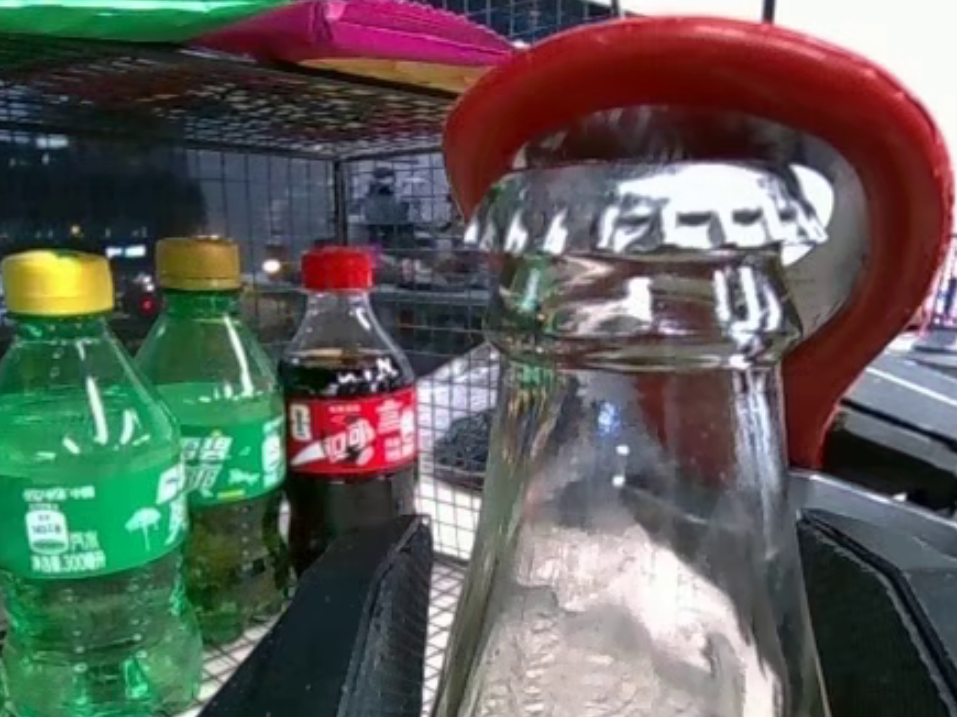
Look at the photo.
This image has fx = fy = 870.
To list the red bottle opener at (698, 84) ahead of the metal cap at (42, 282) when naming things across the image from one edge to the other, which edge, right or left, do you begin at?

right

Which way in the image would the metal cap at (42, 282) need to slide to cover the red bottle opener at (698, 84), right or left?

right

If the rule is 'grab the metal cap at (42, 282) unless it is farther from the camera than the red bottle opener at (698, 84)', should the metal cap at (42, 282) be grabbed?

no

In a re-render with exponential distance fog, which would show stronger contrast, the metal cap at (42, 282) or the red bottle opener at (698, 84)?

the red bottle opener

